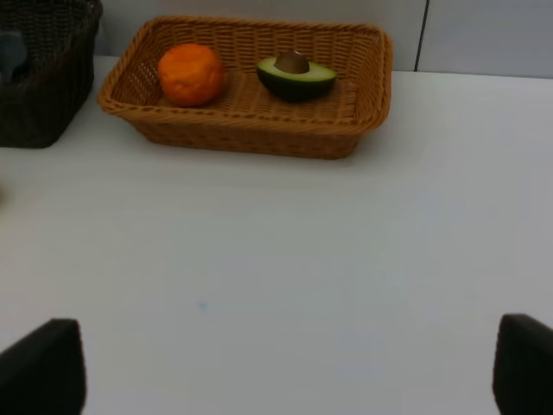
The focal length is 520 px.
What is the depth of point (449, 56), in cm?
64.3
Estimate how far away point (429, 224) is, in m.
0.487
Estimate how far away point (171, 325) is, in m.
0.424
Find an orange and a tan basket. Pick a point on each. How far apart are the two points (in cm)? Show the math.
Orange: at (191, 73), depth ≈ 56.3 cm
Tan basket: at (248, 120), depth ≈ 49.7 cm
Gap in the image plane ≈ 9.0 cm
Depth gap = 56.3 − 49.7 = 6.6 cm
Total distance = √(gap in the image plane² + depth gap²) = √(9.0² + 6.6²) = 11.2 cm
